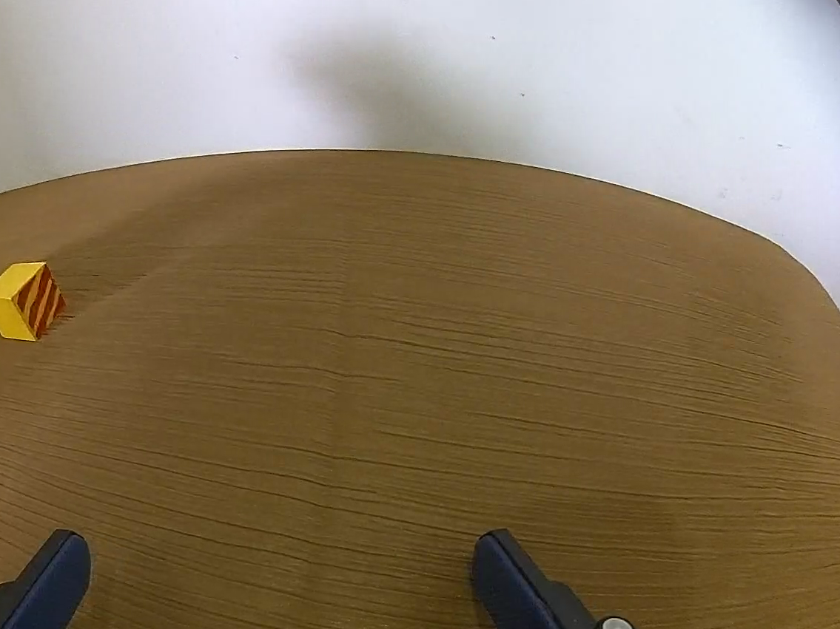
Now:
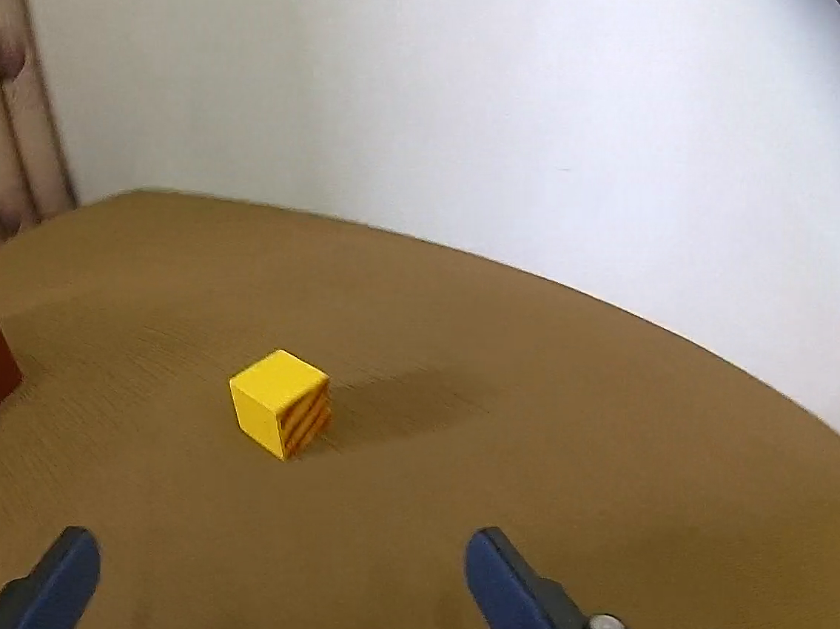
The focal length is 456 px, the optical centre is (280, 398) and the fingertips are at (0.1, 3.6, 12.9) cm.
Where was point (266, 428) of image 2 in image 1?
[13, 319]
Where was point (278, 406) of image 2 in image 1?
[14, 294]
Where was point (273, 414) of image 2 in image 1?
[12, 301]
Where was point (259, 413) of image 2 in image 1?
[4, 308]
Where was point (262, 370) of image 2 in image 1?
[1, 280]
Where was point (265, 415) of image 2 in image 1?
[8, 307]
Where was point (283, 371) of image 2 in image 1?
[16, 273]
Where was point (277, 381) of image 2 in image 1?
[12, 280]
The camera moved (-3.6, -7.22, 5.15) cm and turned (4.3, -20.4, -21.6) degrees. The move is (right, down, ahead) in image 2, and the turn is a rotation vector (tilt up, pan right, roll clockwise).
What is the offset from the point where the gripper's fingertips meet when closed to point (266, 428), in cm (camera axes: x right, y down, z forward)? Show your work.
Same point in image 1: (13, 319)
Lens distortion: too large to triangulate
Estimated depth ≈ 19.6 cm
Right of the camera = (x - centre x) · depth / focal length = (266 - 280) · 19.6 / 456 = -0.6 cm
Down from the camera = (y - centre y) · depth / focal length = (428 - 398) · 19.6 / 456 = 1.3 cm
Offset = (right, down, depth) - fingertips = (-0.6, 1.3, 19.6) - (0.1, 3.6, 12.9) = (-0.7, -2.3, 6.7) cm
If I closed now, would that point be between the fingertips? no
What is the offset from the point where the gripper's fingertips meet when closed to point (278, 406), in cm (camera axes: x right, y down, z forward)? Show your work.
Same point in image 1: (14, 294)
Lens distortion: too large to triangulate
Estimated depth ≈ 18.4 cm
Right of the camera = (x - centre x) · depth / focal length = (278 - 280) · 18.4 / 456 = -0.1 cm
Down from the camera = (y - centre y) · depth / focal length = (406 - 398) · 18.4 / 456 = 0.3 cm
Offset = (right, down, depth) - fingertips = (-0.1, 0.3, 18.4) - (0.1, 3.6, 12.9) = (-0.2, -3.3, 5.5) cm
If I closed now, would that point be between the fingertips? no
